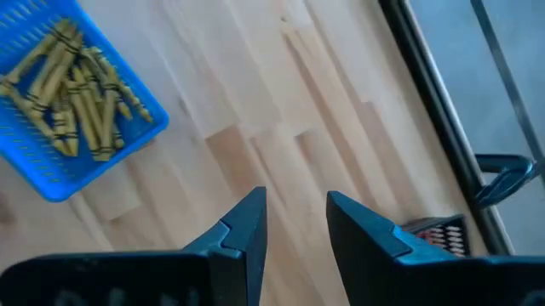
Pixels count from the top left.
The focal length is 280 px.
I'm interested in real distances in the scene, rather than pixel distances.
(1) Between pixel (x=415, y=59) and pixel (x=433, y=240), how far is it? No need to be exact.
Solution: Roughly 23 centimetres.
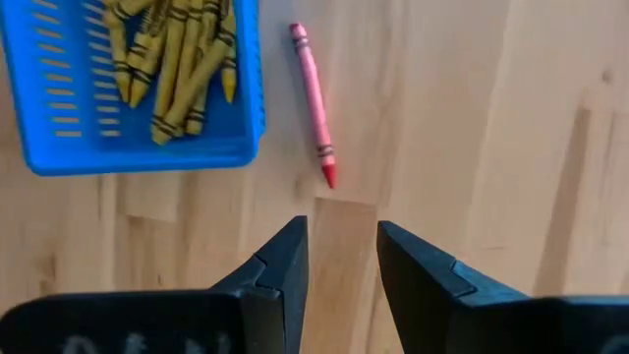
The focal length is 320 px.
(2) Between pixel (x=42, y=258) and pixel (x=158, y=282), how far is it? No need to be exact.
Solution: Roughly 9 centimetres.
